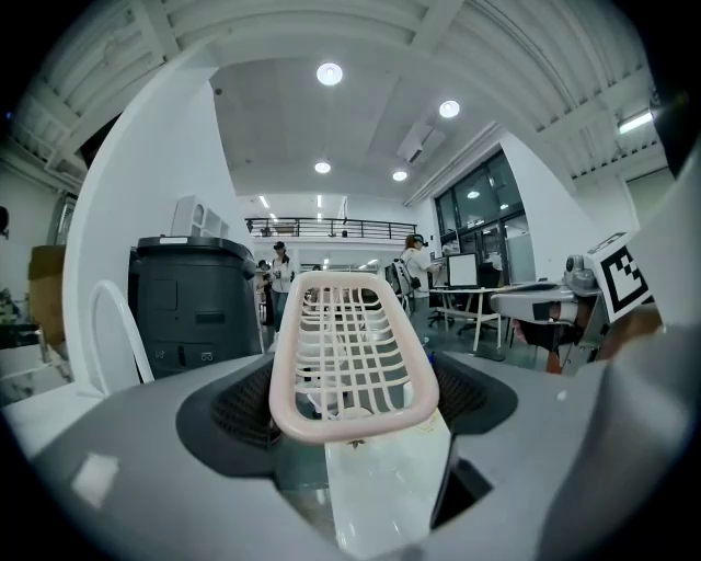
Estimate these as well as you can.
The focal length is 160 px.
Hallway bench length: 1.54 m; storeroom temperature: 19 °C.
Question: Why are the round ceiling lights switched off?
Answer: They aren't off; the round ceiling lights are lit.

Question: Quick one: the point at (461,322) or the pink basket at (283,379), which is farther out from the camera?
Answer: point at (461,322)

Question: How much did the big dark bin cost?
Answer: I can't tell its price from the photo.

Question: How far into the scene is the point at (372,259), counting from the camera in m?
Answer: 6.4

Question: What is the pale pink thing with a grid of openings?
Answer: It's a plastic basket.

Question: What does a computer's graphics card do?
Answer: It processes and renders images for display on a screen.

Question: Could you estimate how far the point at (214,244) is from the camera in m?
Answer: 0.5

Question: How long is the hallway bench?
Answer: 1.54 m

